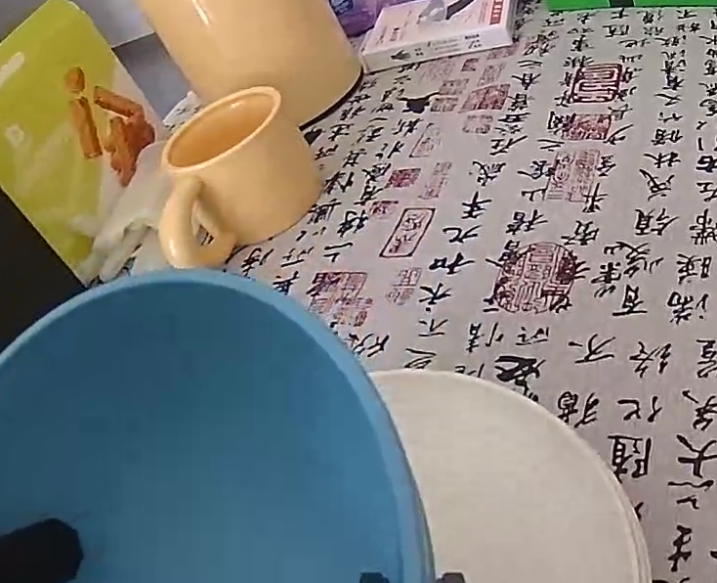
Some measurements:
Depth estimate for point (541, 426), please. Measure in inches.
The camera is separated from point (541, 426) by 10.9 inches.
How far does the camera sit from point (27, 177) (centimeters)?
Point (27, 177) lies at roughly 52.7 centimeters from the camera.
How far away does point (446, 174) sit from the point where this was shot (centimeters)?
Point (446, 174) has a depth from the camera of 48.6 centimeters.
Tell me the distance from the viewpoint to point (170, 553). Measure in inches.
Point (170, 553) is at a depth of 7.2 inches.
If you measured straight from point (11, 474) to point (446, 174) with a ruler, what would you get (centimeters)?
The distance separating point (11, 474) and point (446, 174) is roughly 37.1 centimeters.
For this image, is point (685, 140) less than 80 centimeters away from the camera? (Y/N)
Y
